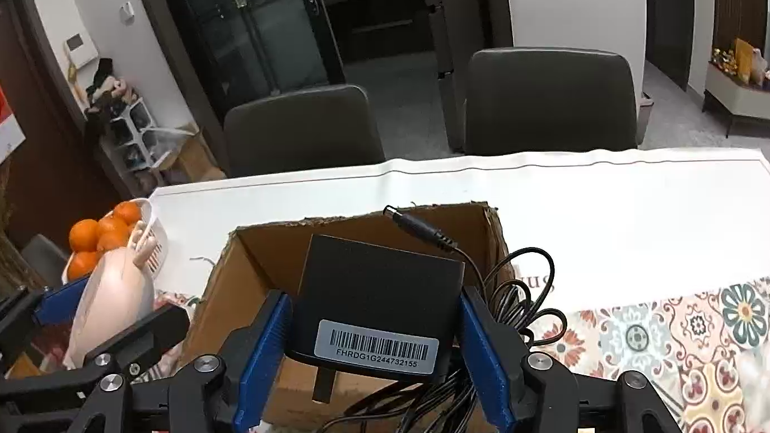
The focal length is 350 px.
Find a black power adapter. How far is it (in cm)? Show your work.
Position in the image: (373, 309)
Opposite edges: (298, 296), (455, 326)
Size in pixels = √((455 − 298)² + (326 − 296)²) = 160 px
Real size ≈ 4.9 cm
Depth = focal length × real size / size in pixels = 350 × 4.9 / 160 = 10.7 cm
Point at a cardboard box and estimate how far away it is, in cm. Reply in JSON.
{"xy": [261, 259], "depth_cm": 31.2}
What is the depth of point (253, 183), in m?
0.664
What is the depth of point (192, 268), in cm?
51.3
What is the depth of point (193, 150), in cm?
164.6
